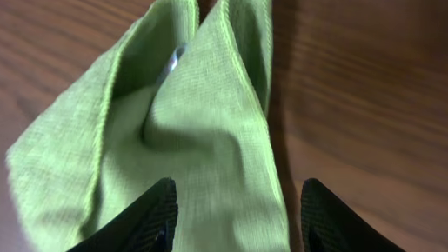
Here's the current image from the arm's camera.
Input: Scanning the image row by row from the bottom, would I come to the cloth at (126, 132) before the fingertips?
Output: No.
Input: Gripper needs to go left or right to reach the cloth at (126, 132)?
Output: Left, judging by the image.
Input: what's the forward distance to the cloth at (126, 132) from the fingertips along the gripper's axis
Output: 0.070 m ahead.
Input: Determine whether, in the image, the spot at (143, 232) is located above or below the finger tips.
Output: The spot at (143, 232) appears below the finger tips in the image.
